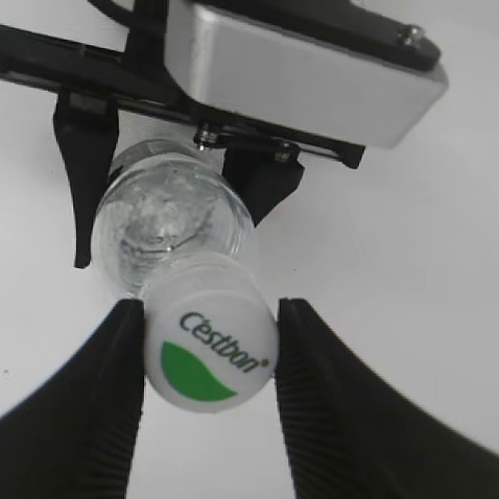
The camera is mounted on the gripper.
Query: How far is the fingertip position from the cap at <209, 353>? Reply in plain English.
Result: 0.5 cm.
